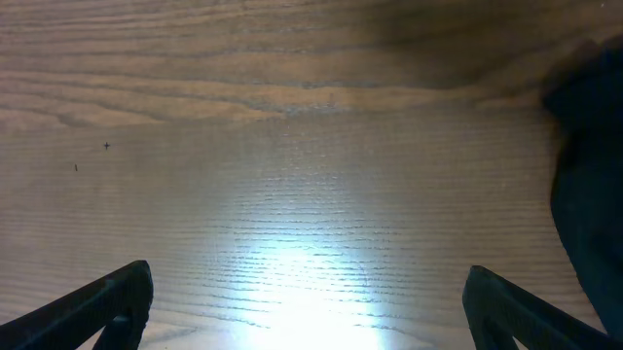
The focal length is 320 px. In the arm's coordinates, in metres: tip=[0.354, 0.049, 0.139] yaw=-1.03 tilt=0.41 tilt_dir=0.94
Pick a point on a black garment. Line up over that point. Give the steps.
Black garment: pixel (585, 103)
Where the gripper would land: (341, 208)
Error right in the image ≈ 0.148 m
Error up in the image ≈ 0.073 m
Image right, in the arm's axes = (cos(yaw), sin(yaw)) = (cos(-1.03), sin(-1.03)) = (0.515, -0.857)
Image up, in the arm's axes = (-sin(yaw), cos(yaw)) = (0.857, 0.515)
Move = error right × image right + error up × image up = 0.148 × (0.515, -0.857) + 0.073 × (0.857, 0.515) = (0.139, -0.089) m
Goal = tip + move = (0.354, 0.049) + (0.139, -0.089) = (0.493, -0.040) m
Distance to move = √(0.139² + (-0.089)²) = 0.165 m
Lined up before moving (within 0.02 m)? 0.165 ≥ 0.02, so no
